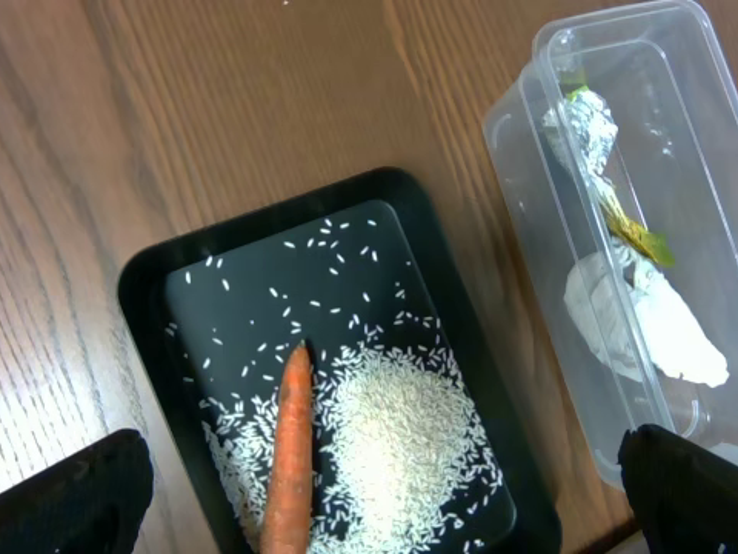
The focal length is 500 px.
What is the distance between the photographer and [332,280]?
1.092 ft

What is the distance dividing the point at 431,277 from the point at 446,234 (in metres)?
0.034

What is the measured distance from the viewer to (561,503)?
353mm

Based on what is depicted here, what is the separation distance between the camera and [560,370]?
36.4 centimetres

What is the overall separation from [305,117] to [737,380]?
0.363 metres

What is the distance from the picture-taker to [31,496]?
0.068m

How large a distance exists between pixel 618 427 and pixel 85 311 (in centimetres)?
33.9

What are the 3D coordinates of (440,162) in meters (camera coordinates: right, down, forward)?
(0.052, -0.083, 0.360)

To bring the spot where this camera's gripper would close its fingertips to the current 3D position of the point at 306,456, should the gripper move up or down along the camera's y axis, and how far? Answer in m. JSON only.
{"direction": "down", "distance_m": 0.075}

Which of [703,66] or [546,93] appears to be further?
[703,66]

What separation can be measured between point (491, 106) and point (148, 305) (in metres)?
0.277

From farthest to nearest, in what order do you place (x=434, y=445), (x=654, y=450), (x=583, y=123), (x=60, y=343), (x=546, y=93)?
(x=583, y=123), (x=434, y=445), (x=60, y=343), (x=546, y=93), (x=654, y=450)

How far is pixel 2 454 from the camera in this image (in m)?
0.282

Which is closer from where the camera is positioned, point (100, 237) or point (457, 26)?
point (100, 237)

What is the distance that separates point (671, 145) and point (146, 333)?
373 mm

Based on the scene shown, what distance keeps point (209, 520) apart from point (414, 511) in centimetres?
12.8

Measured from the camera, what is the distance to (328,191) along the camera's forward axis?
0.327m

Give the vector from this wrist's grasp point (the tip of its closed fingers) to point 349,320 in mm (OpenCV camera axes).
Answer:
(-14, -5, 237)

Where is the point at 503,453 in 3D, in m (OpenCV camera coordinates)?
(0.094, 0.122, 0.343)

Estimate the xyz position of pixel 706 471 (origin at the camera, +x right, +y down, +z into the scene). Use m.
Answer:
(0.050, 0.029, 0.072)

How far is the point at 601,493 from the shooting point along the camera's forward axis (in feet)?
1.182

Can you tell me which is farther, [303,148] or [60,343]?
[303,148]

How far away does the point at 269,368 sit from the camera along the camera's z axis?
318mm

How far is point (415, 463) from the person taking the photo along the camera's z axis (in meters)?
0.330

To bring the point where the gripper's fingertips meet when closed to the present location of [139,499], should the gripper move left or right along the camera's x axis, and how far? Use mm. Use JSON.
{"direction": "left", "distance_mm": 45}

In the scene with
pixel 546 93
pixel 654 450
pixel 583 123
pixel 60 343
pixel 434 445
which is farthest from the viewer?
pixel 583 123

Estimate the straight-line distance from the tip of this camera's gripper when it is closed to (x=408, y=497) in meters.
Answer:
0.258
